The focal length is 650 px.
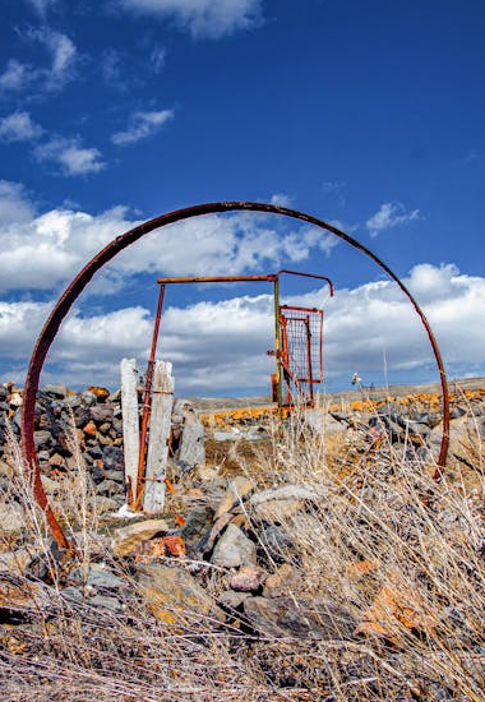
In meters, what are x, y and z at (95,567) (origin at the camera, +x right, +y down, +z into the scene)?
(-0.98, 1.44, 4.27)

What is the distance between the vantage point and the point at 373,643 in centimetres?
310

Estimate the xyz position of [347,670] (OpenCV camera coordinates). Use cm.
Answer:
(49, 149, 297)

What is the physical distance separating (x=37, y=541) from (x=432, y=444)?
5.40m

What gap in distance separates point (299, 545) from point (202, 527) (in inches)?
89.9

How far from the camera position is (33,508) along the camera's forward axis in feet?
12.7

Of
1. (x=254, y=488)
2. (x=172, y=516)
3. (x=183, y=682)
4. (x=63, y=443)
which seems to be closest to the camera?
(x=183, y=682)

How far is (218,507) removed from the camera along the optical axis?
6.06 m

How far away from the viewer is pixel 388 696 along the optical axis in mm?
2808

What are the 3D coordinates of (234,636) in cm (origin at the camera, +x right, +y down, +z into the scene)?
(-4, 137, 305)

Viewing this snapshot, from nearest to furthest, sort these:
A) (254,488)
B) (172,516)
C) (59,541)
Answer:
(59,541) → (254,488) → (172,516)

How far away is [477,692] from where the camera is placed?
243 centimetres

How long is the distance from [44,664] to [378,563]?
1680mm

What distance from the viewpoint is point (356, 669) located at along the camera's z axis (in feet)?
9.81

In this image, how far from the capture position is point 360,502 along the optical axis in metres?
3.03

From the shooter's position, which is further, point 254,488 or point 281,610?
point 254,488

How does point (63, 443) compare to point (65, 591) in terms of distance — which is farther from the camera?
point (63, 443)

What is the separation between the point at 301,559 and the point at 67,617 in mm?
1405

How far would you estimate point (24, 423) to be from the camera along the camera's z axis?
5708 millimetres

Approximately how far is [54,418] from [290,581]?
8.58 metres

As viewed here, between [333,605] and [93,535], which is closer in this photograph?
[333,605]

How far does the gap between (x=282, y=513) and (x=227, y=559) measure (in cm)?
57

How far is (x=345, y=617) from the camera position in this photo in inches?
135
